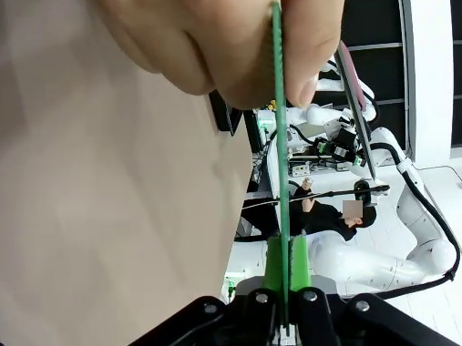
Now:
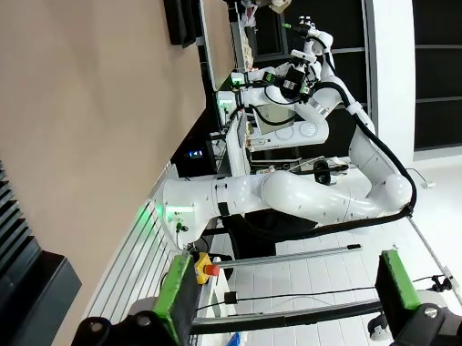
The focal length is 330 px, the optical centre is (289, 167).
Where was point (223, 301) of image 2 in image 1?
hidden
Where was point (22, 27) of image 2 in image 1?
[80, 292]
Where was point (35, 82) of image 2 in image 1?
[113, 328]
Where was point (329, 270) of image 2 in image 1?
hidden
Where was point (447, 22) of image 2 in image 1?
out of view
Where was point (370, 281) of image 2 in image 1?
hidden
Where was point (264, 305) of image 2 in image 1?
hidden
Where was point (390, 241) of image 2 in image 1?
hidden
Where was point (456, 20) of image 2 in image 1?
out of view
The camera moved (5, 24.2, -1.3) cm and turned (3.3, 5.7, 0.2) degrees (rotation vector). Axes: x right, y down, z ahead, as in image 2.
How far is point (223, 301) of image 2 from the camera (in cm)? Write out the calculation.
Same point in image 1: hidden, so can't triangulate
Depth by eye ≈ 119.8 cm
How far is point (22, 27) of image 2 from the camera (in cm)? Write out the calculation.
Same point in image 1: (80, 292)
Lens distortion: too large to triangulate
Depth by eye ≈ 20.7 cm
